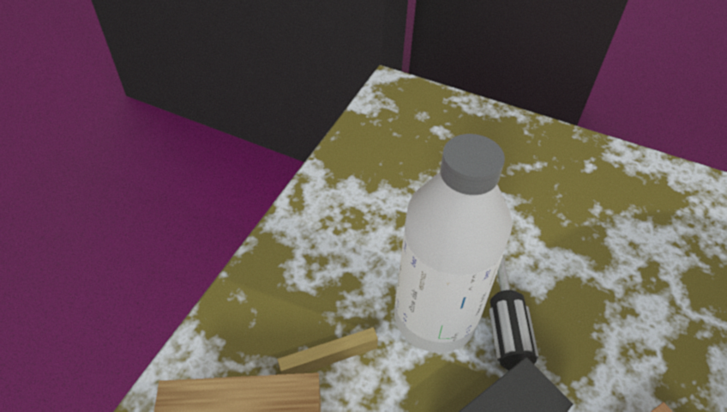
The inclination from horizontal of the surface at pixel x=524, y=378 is 0°.
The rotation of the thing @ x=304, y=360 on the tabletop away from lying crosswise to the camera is 21°.
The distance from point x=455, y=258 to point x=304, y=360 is 13 cm.
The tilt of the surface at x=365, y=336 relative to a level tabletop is 1°.
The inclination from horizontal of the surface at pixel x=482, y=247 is 63°.
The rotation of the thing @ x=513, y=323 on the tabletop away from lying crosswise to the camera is 90°.
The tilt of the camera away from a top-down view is 40°.
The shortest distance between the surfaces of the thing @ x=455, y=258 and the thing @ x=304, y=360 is 2 cm.
